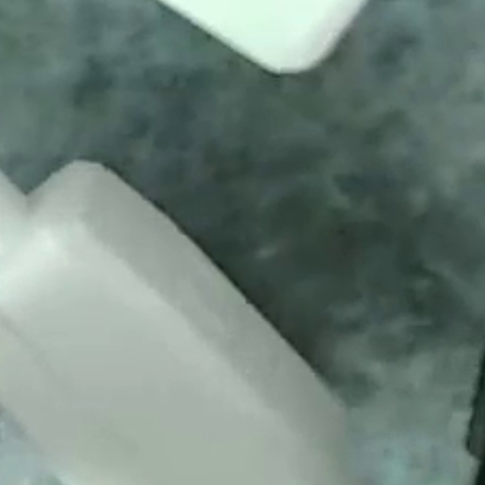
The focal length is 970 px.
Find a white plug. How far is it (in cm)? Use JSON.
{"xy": [167, 404], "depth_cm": 9.1}
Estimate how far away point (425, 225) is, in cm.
11.6
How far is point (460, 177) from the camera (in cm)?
11.4
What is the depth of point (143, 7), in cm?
10.8
